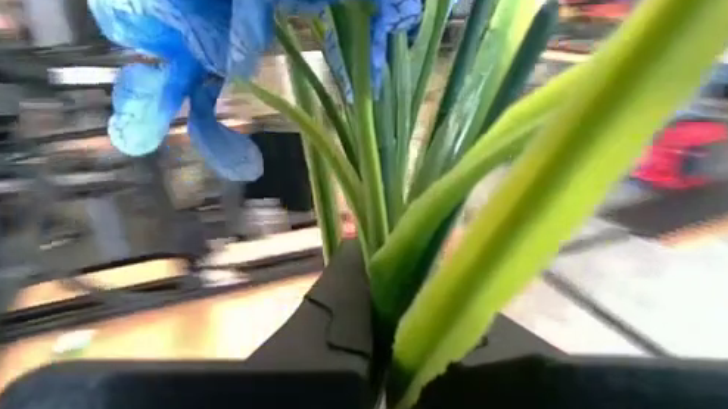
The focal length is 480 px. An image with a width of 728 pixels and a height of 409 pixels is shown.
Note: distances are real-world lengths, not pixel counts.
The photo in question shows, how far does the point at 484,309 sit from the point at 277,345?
0.03m

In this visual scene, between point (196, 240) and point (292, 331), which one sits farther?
point (196, 240)

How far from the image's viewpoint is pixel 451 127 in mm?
96

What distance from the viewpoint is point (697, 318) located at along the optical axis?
86.46 inches

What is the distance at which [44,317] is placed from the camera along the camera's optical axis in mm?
867

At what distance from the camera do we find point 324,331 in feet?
0.21

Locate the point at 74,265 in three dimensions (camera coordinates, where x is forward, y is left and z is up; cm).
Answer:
(87.5, 55.5, -11.8)

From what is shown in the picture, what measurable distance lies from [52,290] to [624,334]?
2.15 metres

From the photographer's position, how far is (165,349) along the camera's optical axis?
2.655 ft

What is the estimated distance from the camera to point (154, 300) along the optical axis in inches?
36.28

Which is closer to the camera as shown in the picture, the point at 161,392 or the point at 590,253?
the point at 161,392

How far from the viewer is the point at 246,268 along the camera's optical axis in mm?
1018

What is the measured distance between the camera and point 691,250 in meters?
2.72

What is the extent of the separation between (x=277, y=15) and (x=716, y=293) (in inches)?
111.54

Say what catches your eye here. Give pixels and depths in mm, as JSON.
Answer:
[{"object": "blue blossoms", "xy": [233, 11], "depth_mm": 92}]

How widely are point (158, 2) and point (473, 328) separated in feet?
0.29

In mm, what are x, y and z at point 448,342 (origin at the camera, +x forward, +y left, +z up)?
(65, -11, -18)
